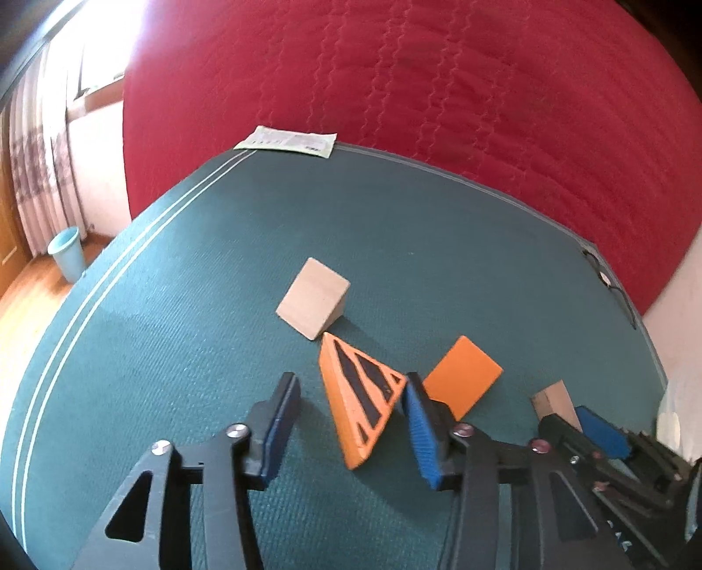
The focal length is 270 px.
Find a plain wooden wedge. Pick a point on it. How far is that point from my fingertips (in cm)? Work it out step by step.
Where the fingertips would meet: pixel (350, 377), depth: about 13.1 cm
Plain wooden wedge: pixel (314, 305), depth: about 15.1 cm
Ahead = object depth - fingertip depth = 15.1 - 13.1 = 2.0 cm
Right of the fingertips: about -2.0 cm
Down from the fingertips: about -3.6 cm
Total distance = sqrt(ahead^2 + right^2 + down^2) = sqrt(2.0^2 + (-2.0)^2 + (-3.6)^2) = 4.6 cm
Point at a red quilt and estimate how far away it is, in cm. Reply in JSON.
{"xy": [439, 88], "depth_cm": 33.1}
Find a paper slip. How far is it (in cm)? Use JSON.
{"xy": [288, 141], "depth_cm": 35.7}
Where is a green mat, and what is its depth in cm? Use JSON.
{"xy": [198, 272], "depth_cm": 17.0}
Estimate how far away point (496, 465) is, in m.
0.06
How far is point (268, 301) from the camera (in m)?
0.17
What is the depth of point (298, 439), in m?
0.12
